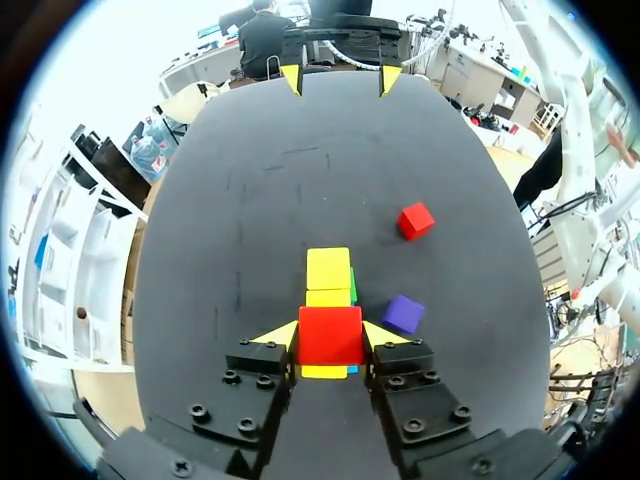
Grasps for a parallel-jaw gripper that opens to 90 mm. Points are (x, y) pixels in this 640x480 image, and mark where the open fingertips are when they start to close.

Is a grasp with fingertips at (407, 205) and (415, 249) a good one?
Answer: Yes

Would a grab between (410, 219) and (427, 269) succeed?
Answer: No

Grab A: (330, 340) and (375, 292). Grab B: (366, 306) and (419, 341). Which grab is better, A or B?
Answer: B

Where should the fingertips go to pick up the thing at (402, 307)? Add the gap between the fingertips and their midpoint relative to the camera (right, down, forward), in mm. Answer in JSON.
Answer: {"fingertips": [[377, 304], [420, 326]], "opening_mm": 56, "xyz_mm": [75, 77, 210]}

